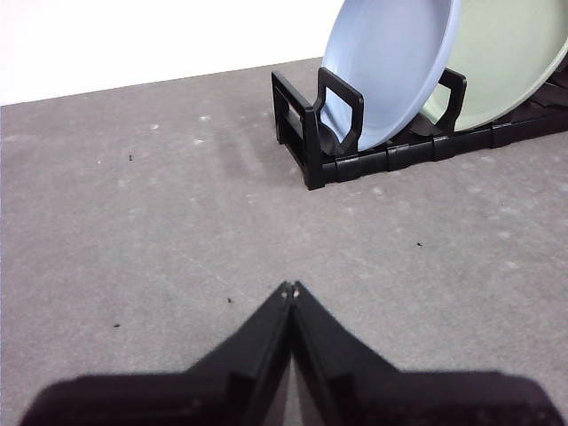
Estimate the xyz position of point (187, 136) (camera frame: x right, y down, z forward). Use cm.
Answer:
(-12.6, -9.4, 49.2)

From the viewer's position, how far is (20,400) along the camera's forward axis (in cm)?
22.3

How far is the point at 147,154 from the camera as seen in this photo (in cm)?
45.8

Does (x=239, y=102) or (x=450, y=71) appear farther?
(x=239, y=102)

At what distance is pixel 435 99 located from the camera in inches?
16.74

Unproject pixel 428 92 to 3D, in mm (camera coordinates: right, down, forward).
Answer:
(109, -96, 322)

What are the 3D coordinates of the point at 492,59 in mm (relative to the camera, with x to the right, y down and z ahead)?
(202, -156, 407)

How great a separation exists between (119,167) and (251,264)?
0.743 feet

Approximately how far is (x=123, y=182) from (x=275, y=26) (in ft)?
1.432

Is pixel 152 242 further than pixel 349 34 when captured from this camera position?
No

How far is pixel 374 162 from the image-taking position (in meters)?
0.387

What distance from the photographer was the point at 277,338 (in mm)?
96

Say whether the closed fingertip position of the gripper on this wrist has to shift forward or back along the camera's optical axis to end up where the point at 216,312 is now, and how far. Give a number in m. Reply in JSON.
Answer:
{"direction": "forward", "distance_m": 0.131}

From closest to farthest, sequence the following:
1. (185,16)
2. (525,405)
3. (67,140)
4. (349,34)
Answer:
(525,405), (349,34), (67,140), (185,16)

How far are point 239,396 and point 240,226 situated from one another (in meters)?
0.280

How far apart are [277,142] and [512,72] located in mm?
245

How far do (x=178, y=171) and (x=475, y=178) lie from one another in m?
0.291

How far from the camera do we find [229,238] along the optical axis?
0.326 meters

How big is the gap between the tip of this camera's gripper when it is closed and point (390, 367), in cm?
5.5

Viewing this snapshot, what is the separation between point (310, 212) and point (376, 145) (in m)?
0.088

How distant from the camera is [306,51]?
0.740 meters

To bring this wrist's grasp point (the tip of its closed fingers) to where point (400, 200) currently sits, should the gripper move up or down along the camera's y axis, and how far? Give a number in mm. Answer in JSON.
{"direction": "up", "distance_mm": 39}

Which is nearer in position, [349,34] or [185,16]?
[349,34]

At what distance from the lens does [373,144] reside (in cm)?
36.7

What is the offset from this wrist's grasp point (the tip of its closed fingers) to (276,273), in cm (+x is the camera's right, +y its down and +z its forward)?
(-1.0, 1.7, 15.7)

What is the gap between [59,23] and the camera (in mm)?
604

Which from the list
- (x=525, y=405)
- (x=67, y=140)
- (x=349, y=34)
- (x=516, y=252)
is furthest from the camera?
(x=67, y=140)
